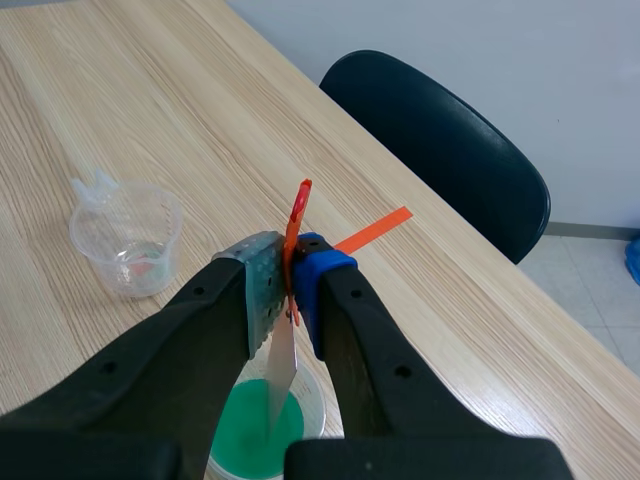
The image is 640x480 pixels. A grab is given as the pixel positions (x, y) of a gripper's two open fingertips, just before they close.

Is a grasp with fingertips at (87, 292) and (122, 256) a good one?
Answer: Yes

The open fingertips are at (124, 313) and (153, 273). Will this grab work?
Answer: No

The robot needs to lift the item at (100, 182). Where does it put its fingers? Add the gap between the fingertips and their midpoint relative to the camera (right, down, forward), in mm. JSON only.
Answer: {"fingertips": [[65, 239], [121, 230]], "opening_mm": 47, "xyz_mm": [-216, -3, 362]}

